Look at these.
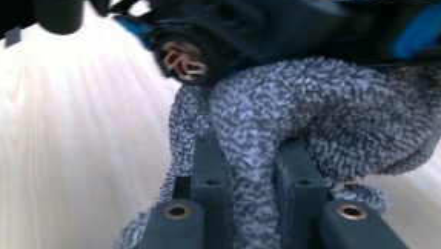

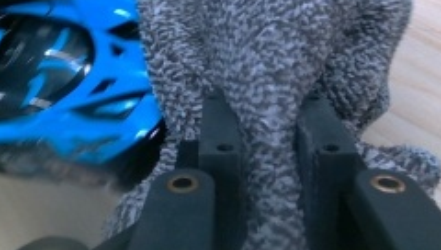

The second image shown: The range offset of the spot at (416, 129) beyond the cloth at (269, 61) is 10.3 centimetres.
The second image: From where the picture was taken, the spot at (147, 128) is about 9.8 centimetres away.
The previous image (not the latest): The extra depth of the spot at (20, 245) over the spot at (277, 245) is 12.9 centimetres.
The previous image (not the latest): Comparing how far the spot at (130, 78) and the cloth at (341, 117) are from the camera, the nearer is the cloth at (341, 117).
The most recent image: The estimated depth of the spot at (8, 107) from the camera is 12.7 centimetres.
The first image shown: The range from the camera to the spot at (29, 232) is 21.6 centimetres.
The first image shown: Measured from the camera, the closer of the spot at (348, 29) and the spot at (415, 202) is the spot at (348, 29).
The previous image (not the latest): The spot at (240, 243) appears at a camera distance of 8.2 centimetres.
